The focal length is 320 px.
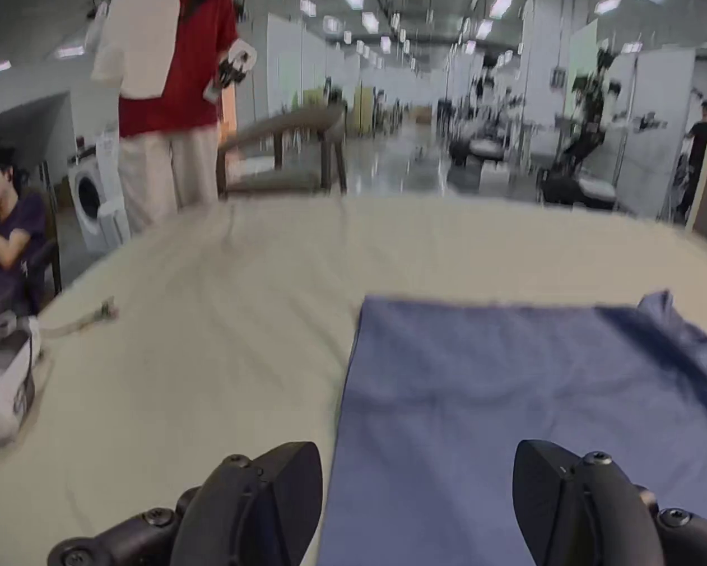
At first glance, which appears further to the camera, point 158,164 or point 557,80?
point 557,80

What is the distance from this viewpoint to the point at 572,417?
0.26 m

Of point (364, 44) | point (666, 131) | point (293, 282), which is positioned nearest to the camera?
point (293, 282)

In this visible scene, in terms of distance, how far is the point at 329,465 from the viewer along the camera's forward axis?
253 mm

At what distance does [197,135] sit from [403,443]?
1187mm

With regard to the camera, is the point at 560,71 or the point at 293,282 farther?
the point at 560,71

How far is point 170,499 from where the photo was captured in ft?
0.72

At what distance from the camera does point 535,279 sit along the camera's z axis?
0.49 meters

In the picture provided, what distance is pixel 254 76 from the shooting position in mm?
5673

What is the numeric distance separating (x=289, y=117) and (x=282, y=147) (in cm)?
17.6

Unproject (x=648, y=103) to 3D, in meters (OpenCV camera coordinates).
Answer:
(2.664, -1.833, 1.788)

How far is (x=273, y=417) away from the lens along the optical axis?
0.30 m

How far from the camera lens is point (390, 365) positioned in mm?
352

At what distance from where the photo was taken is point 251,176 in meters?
1.53

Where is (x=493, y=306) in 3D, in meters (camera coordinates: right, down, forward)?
(0.204, 0.033, 0.434)

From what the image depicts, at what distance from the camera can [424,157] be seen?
4.41 metres

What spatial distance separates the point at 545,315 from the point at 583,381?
133 mm

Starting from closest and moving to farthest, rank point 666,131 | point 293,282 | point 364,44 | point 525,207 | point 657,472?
point 657,472 → point 293,282 → point 525,207 → point 666,131 → point 364,44

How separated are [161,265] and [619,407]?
0.84 meters

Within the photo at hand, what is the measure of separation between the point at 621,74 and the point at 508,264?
12.454ft

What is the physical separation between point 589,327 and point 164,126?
1302mm

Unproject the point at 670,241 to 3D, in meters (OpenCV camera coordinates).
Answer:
(0.984, -0.157, 0.649)

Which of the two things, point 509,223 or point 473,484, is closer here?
point 473,484
